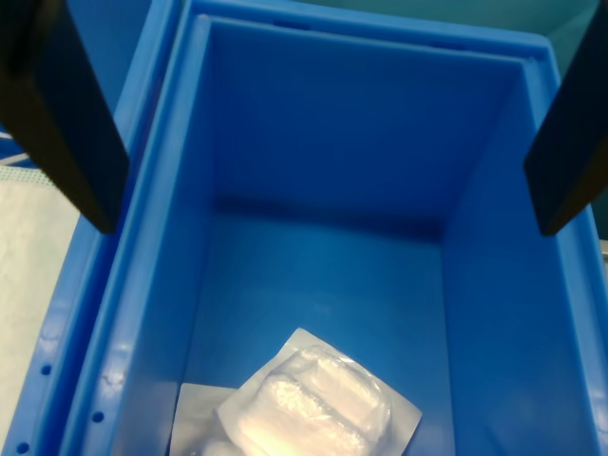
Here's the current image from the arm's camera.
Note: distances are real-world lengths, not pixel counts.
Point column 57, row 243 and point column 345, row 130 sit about 17 cm from each other.
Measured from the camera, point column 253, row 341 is 31 cm away.
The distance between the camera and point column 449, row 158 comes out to 32 cm.
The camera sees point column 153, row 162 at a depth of 21 cm.
